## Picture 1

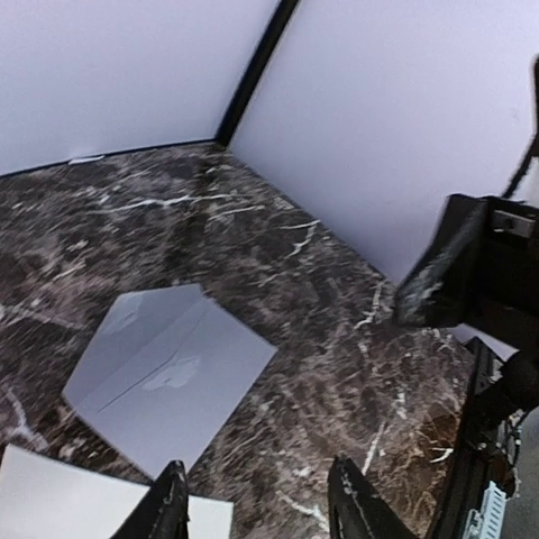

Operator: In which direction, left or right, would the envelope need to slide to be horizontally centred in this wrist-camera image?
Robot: right
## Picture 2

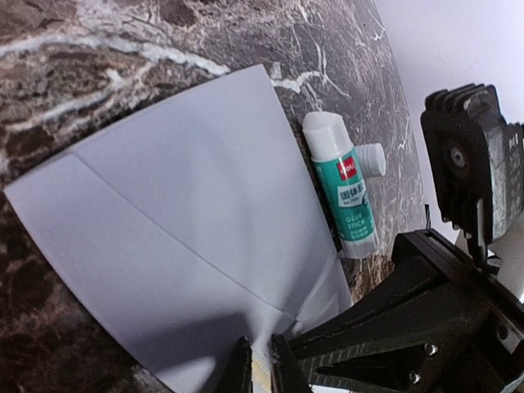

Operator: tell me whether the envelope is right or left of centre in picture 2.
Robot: left
